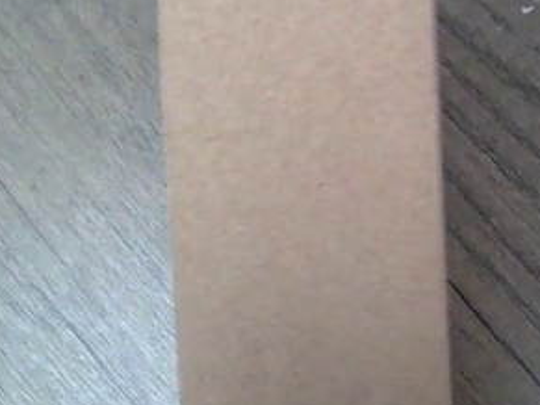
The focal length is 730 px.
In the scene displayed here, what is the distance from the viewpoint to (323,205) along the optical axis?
0.08m

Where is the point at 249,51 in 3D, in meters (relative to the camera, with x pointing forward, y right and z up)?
(0.086, -0.002, 0.017)

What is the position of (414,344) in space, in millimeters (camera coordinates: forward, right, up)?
(80, 16, -16)

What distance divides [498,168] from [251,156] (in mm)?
138

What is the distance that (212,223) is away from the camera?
8.5cm

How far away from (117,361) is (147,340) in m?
0.01

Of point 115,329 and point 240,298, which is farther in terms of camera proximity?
point 115,329

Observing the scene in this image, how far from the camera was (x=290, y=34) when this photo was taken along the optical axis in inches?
3.35

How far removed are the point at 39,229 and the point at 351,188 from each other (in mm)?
174

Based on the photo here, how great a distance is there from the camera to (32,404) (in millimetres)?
233

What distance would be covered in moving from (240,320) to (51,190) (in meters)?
0.17

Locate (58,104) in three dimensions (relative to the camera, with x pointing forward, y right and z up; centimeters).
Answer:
(23.8, -6.4, 2.9)

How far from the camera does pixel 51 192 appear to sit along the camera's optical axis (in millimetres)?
236

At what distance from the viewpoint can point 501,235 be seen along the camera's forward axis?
204 mm

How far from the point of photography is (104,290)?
0.23 meters

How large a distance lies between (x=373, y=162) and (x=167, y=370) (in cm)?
15.8

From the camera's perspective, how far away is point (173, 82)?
0.286 feet

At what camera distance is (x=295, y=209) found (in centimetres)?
8.3

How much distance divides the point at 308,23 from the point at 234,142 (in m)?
0.02

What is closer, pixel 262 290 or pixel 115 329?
pixel 262 290
